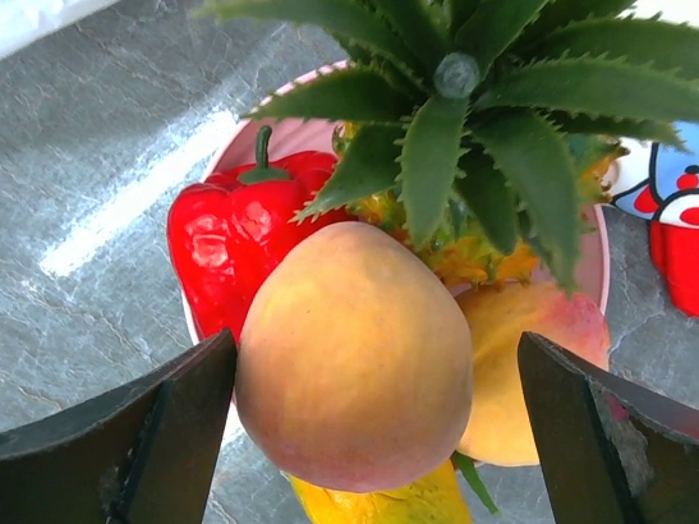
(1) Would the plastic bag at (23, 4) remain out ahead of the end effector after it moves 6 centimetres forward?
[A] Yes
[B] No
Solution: A
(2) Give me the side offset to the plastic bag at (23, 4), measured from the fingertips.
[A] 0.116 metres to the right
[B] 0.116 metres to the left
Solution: B
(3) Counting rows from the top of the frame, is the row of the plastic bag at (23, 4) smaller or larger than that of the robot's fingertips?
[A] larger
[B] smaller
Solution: B
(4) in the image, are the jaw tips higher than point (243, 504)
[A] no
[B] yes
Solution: B
